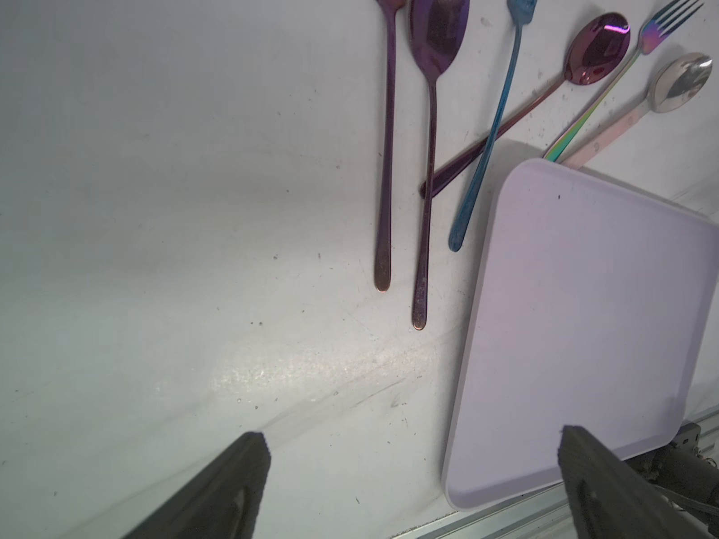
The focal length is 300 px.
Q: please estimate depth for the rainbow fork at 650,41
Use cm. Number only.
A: 24.8
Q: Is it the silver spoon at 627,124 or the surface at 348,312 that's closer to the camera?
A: surface at 348,312
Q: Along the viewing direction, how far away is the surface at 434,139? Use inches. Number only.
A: 7.7
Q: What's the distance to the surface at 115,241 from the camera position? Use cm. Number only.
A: 15.6
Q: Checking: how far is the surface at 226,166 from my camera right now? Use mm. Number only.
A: 165
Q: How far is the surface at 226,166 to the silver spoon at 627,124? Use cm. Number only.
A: 34.3
